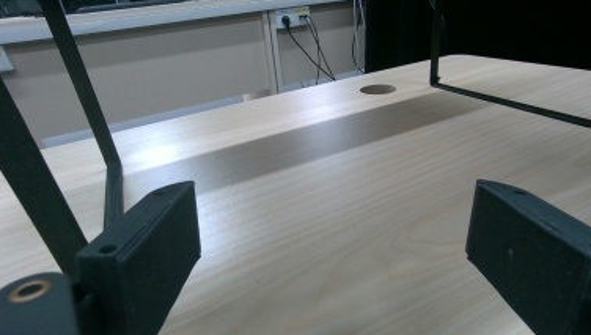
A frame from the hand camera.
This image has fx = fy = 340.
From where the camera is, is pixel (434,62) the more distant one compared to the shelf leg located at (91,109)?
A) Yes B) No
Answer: A
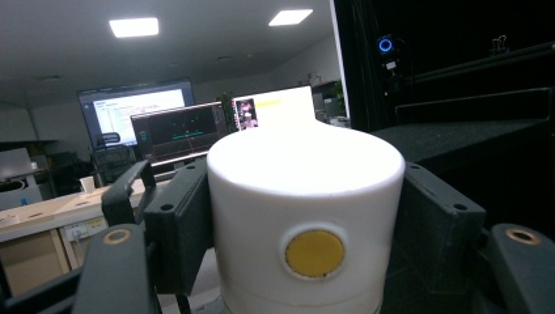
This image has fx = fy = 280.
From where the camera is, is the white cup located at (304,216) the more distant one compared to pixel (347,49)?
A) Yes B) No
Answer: B
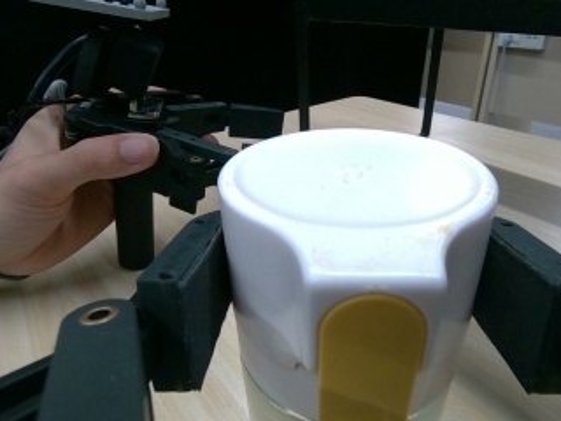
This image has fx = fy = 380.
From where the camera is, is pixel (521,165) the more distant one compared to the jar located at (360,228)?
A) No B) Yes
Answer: B
